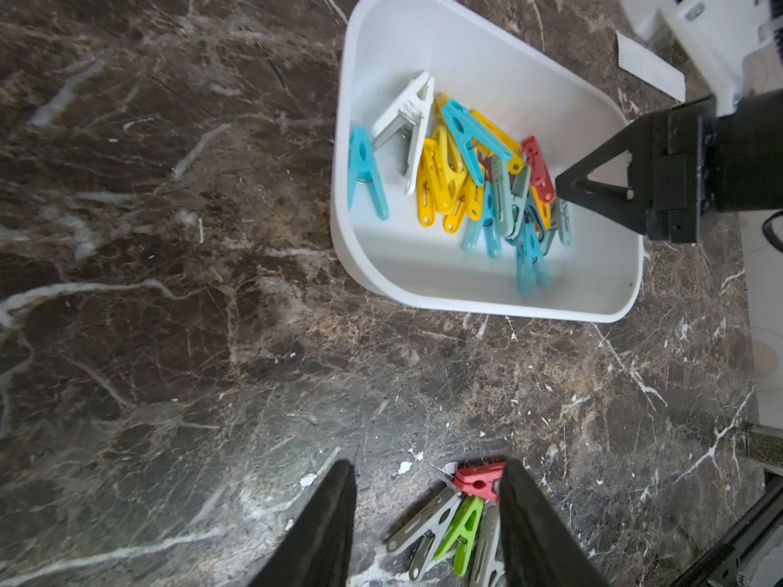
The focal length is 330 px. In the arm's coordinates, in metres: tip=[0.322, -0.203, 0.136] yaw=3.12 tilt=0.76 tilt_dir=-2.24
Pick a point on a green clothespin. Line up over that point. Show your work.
Green clothespin: at (461, 532)
Where the gripper would land: (327, 403)
Gap right in the picture ≈ 0.094 m
Gap up in the picture ≈ -0.092 m
Picture right, in the arm's axes = (cos(yaw), sin(yaw)) = (cos(3.12), sin(3.12)) = (-1.000, 0.022)
Picture up, in the arm's axes = (-sin(yaw), cos(yaw)) = (-0.022, -1.000)
Move = gap right × picture right + gap up × picture up = 0.094 × (-1.000, 0.022) + (-0.092) × (-0.022, -1.000) = (-0.092, 0.094) m
Goal = tip + move = (0.322, -0.203) + (-0.092, 0.094) = (0.230, -0.109) m
Distance to move = √((-0.092)² + 0.094²) = 0.132 m
Already lined up (within 0.02 m)? 0.132 ≥ 0.02, so no
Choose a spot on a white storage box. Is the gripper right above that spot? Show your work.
White storage box: at (409, 261)
Where the gripper would land: (327, 403)
Gap right in the picture ≈ 0.053 m
Gap up in the picture ≈ 0.086 m
Picture right, in the arm's axes = (cos(yaw), sin(yaw)) = (cos(3.12), sin(3.12)) = (-1.000, 0.022)
Picture up, in the arm's axes = (-sin(yaw), cos(yaw)) = (-0.022, -1.000)
Move = gap right × picture right + gap up × picture up = 0.053 × (-1.000, 0.022) + 0.086 × (-0.022, -1.000) = (-0.055, -0.085) m
Goal = tip + move = (0.322, -0.203) + (-0.055, -0.085) = (0.267, -0.288) m
Distance to move = √((-0.055)² + (-0.085)²) = 0.101 m
Lined up (within 0.02 m)? 0.101 ≥ 0.02, so no
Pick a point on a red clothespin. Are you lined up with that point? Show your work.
Red clothespin: at (543, 182)
Where the gripper would land: (327, 403)
Gap right in the picture ≈ 0.172 m
Gap up in the picture ≈ 0.159 m
Picture right, in the arm's axes = (cos(yaw), sin(yaw)) = (cos(3.12), sin(3.12)) = (-1.000, 0.022)
Picture up, in the arm's axes = (-sin(yaw), cos(yaw)) = (-0.022, -1.000)
Move = gap right × picture right + gap up × picture up = 0.172 × (-1.000, 0.022) + 0.159 × (-0.022, -1.000) = (-0.175, -0.155) m
Goal = tip + move = (0.322, -0.203) + (-0.175, -0.155) = (0.147, -0.358) m
Distance to move = √((-0.175)² + (-0.155)²) = 0.234 m
Lined up (within 0.02 m)? 0.234 ≥ 0.02, so no
